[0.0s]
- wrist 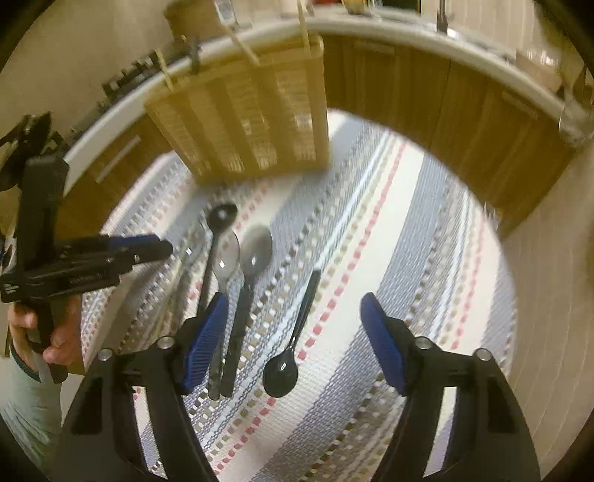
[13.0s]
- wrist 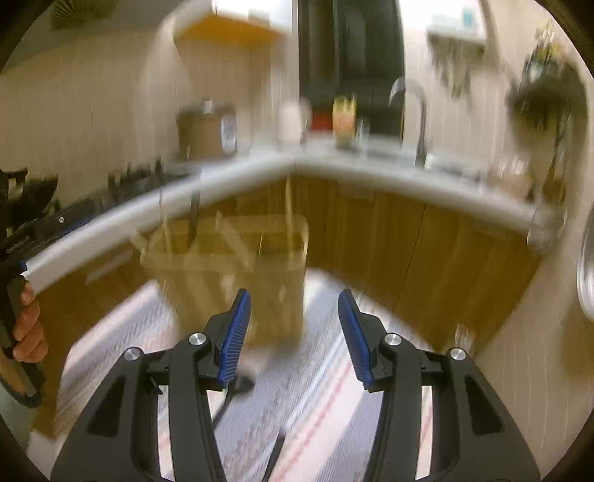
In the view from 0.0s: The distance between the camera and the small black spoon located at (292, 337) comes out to 19.4 cm.
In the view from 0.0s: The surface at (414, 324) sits 18.1 cm from the camera.
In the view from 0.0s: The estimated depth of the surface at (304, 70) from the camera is 14.7 cm.
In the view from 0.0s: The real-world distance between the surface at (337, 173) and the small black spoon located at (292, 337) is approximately 18.7 cm.
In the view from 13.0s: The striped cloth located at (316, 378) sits 24.2 cm from the camera.
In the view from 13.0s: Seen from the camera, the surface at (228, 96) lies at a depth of 108.1 cm.
